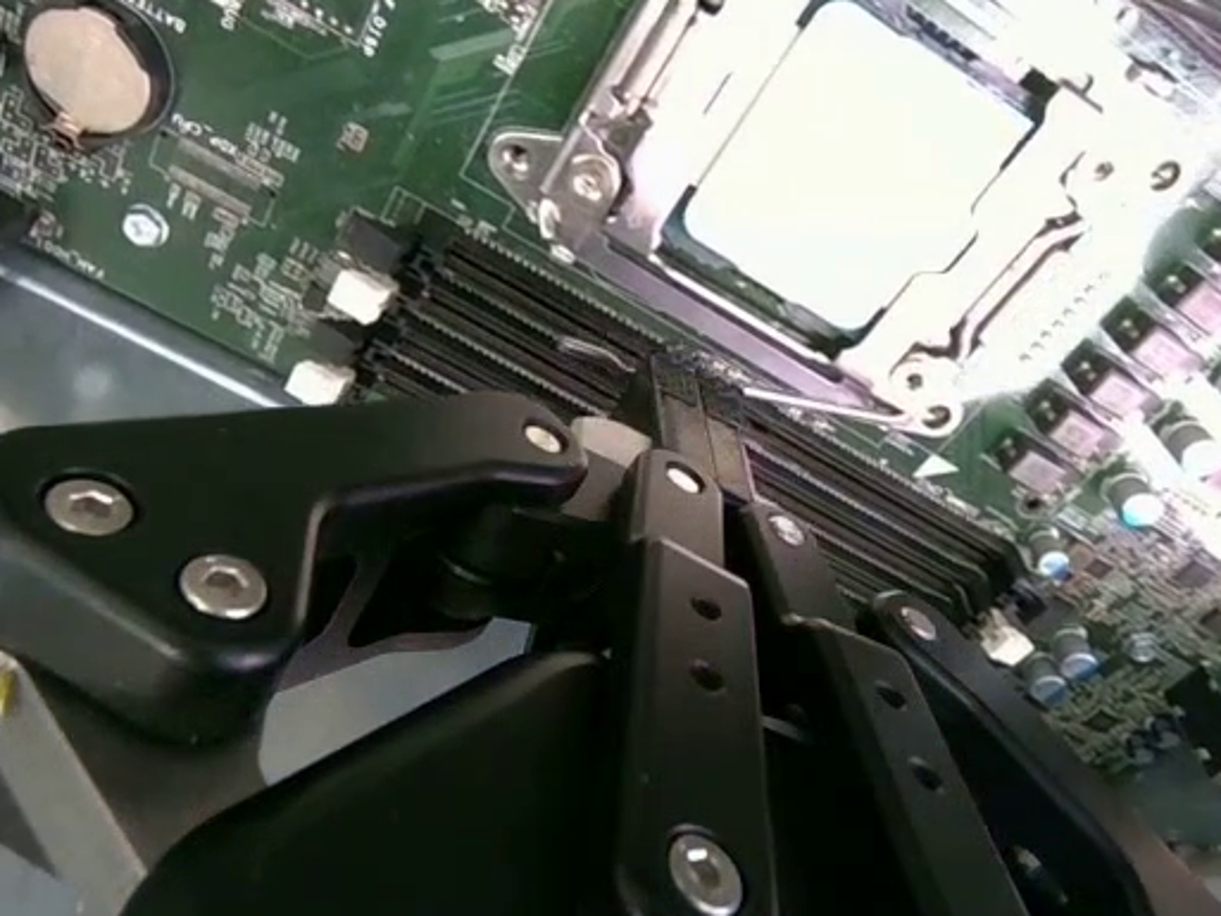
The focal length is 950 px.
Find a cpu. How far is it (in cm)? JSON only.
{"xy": [858, 151], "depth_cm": 15.0}
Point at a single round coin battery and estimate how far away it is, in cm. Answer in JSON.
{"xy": [96, 67], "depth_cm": 15.0}
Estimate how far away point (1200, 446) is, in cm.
17.7
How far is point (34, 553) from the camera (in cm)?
6.7
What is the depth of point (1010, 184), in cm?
15.3
